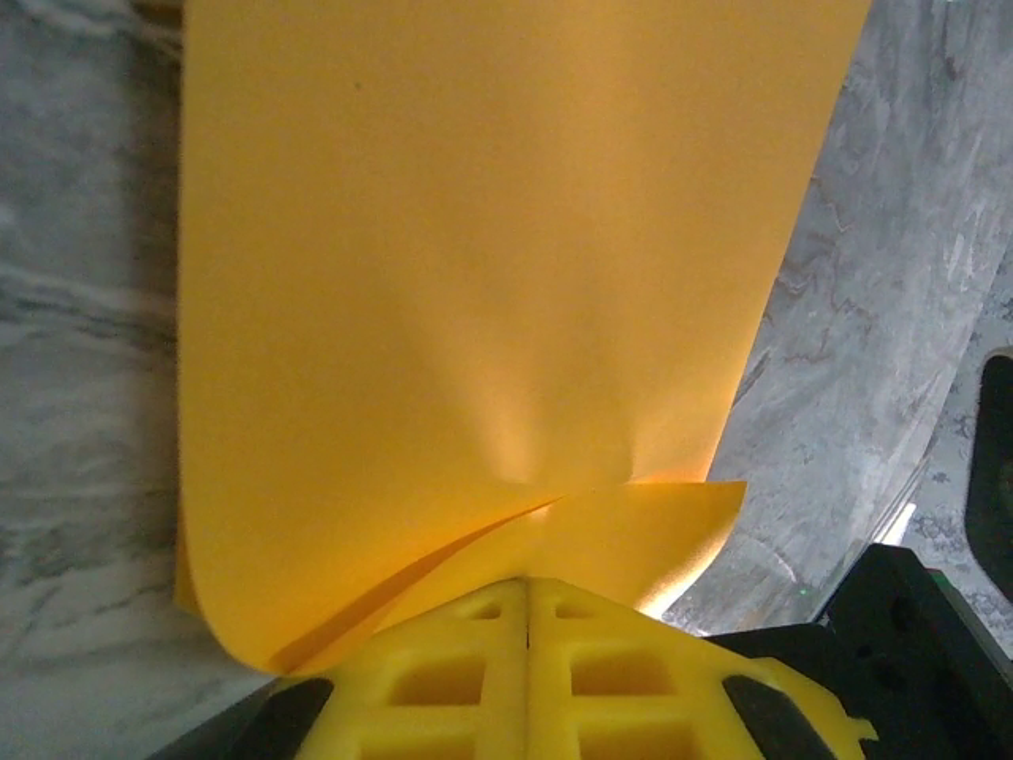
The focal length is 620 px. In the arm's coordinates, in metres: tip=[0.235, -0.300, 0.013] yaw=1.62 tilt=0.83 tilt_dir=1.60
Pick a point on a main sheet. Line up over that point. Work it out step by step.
Main sheet: pixel (475, 287)
Going straight down, the gripper lands at: (511, 606)
Error right in the picture: about -0.006 m
Error up in the picture: about 0.052 m
Picture right, in the arm's axes = (cos(yaw), sin(yaw)) = (cos(1.62), sin(1.62)) = (-0.049, 0.999)
Picture up, in the arm's axes = (-sin(yaw), cos(yaw)) = (-0.999, -0.049)
Move = error right * picture right + error up * picture up = -0.006 * (-0.049, 0.999) + 0.052 * (-0.999, -0.049) = (-0.052, -0.009) m
Target = tip + move = (0.235, -0.300) + (-0.052, -0.009) = (0.183, -0.309) m
Length of the move = sqrt((-0.052)^2 + (-0.009)^2) = 0.053 m
Lined up to begin with (within 0.02 m)? 0.053 >= 0.02, so no
